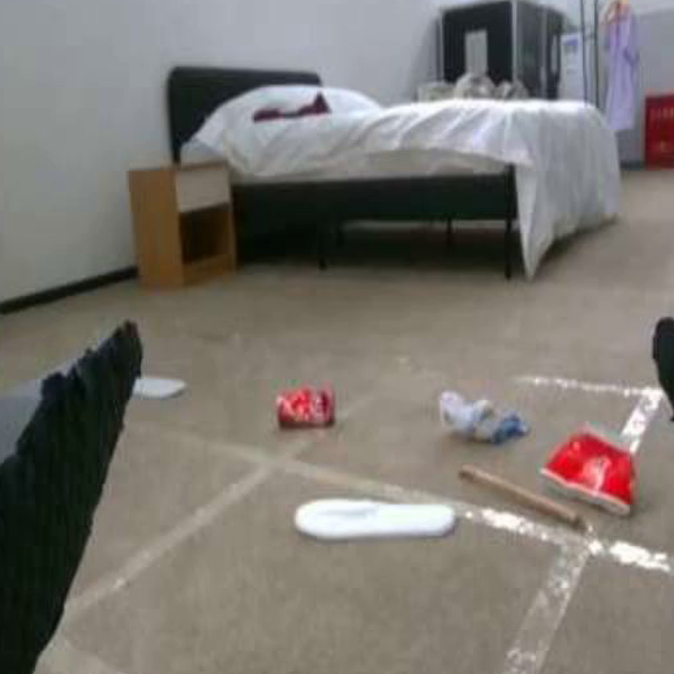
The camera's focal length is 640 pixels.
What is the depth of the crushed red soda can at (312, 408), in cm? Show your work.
Physical span ≈ 13.4 cm
Edges: (277, 408), (334, 408)
Span in the image = 334 - 277 = 57 px
Depth = focal length * physical span / span in the image = 640 * 13.4 / 57 = 150.5 cm
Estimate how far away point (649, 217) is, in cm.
372.0
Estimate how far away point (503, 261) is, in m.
2.953
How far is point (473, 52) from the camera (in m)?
5.998
